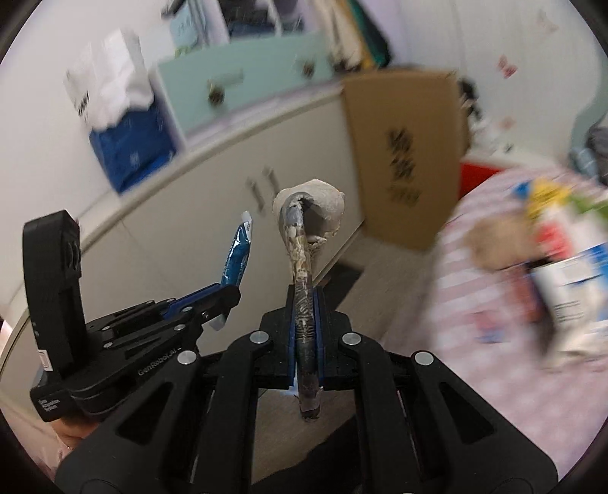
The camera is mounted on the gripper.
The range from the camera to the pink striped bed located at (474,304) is 0.15 meters.
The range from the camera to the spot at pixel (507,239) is 0.15 meters.
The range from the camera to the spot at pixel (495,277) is 0.16 meters.
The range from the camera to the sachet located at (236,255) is 0.18 meters.
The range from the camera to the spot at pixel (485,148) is 0.91 meters.
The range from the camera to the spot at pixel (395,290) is 0.95 meters.
